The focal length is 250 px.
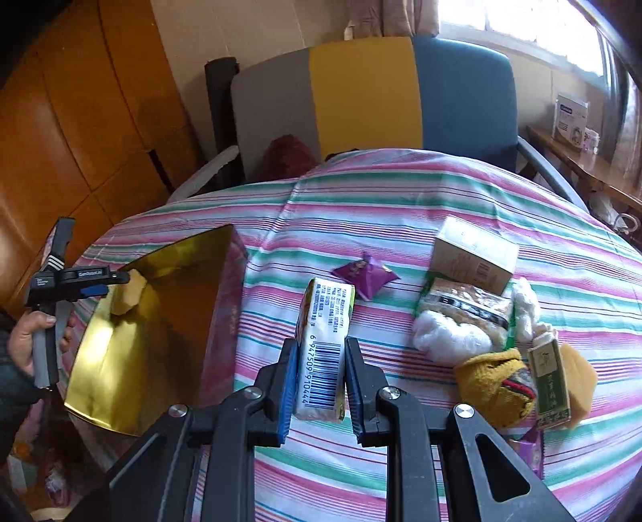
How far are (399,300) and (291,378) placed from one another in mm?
189

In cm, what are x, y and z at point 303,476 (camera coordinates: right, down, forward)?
(-1.2, 16.1, 15.4)

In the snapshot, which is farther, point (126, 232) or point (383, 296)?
point (126, 232)

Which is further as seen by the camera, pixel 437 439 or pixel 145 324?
pixel 145 324

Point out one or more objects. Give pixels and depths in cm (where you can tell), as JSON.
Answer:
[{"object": "gold-lined box", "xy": [161, 321], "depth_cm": 30.1}, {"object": "snack bag", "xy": [468, 309], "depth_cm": 20.0}, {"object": "tan carton", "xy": [474, 255], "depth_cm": 21.6}, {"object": "white barcode packet", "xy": [323, 353], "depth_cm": 11.2}, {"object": "green-labelled box", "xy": [548, 386]}, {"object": "striped tablecloth", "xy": [401, 189], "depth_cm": 35.9}]

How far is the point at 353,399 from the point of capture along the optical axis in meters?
0.082

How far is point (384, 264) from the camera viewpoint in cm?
29.4

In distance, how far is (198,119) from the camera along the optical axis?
44.57 inches

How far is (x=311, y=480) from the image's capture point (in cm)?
15.1

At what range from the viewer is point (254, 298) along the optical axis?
29.0cm

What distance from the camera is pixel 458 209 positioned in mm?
319

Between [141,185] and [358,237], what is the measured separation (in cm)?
122.4

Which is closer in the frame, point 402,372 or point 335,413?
point 335,413

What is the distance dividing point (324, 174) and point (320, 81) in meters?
0.579

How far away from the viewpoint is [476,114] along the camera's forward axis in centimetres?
56.7

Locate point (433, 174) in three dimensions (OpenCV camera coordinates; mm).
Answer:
(183, -168, 336)

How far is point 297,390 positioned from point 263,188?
462mm

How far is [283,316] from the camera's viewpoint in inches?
10.55
